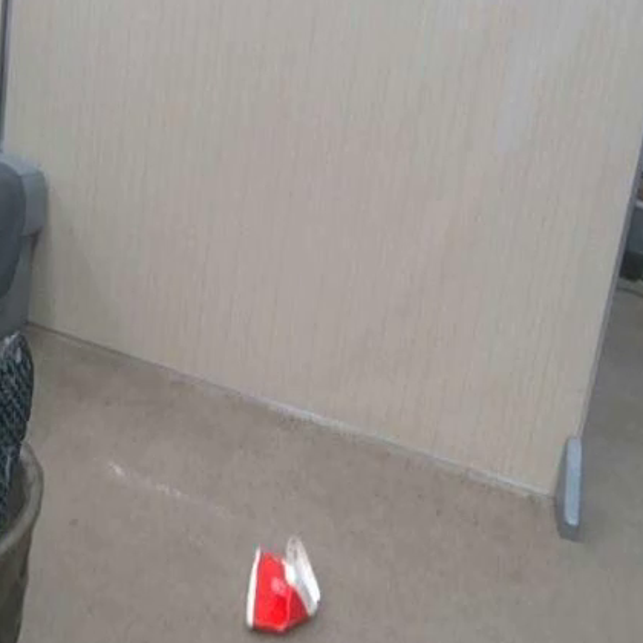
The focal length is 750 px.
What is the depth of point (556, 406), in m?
1.488
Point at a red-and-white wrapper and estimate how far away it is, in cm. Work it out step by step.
Position in the image: (285, 585)
Opposite edges: (248, 585), (317, 585)
Size in the image = 317 - 248 = 69 px
Real size ≈ 10.1 cm
Depth = focal length * real size / size in the image = 750 * 10.1 / 69 = 109.8 cm
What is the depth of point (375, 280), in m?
1.516
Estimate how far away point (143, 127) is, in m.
1.562
